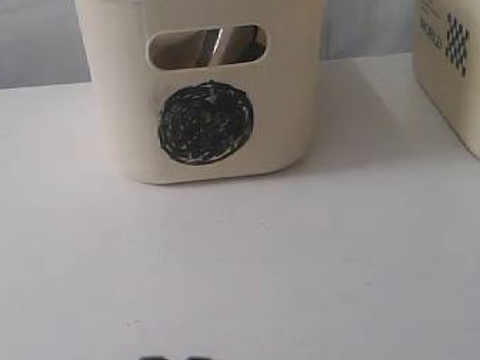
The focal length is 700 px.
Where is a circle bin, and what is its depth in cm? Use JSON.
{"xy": [227, 120], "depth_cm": 48.7}
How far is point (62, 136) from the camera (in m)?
0.61
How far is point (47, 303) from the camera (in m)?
0.42
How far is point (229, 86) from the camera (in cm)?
47.2
